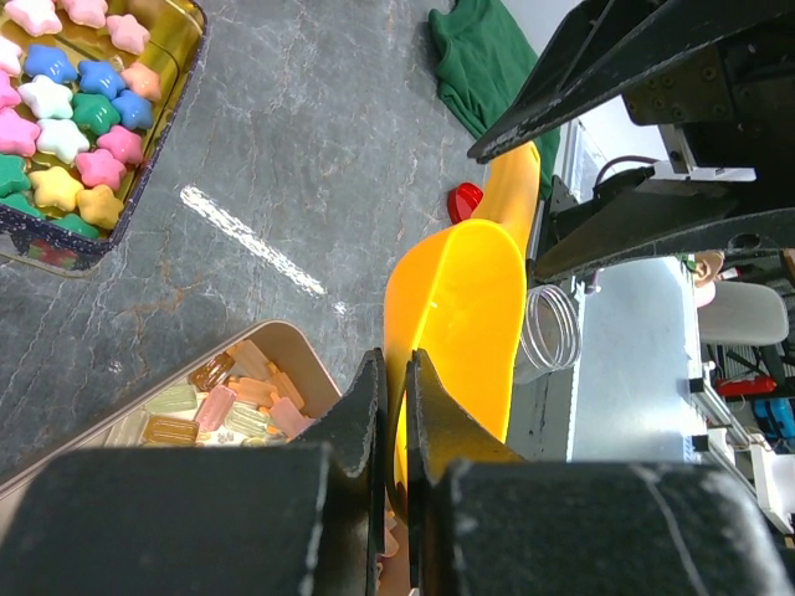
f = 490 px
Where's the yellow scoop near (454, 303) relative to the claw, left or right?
Easy: right.
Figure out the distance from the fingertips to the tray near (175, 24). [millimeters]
I'd put it at 277 millimeters.
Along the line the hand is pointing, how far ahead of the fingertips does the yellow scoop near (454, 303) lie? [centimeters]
4.7 centimeters more.
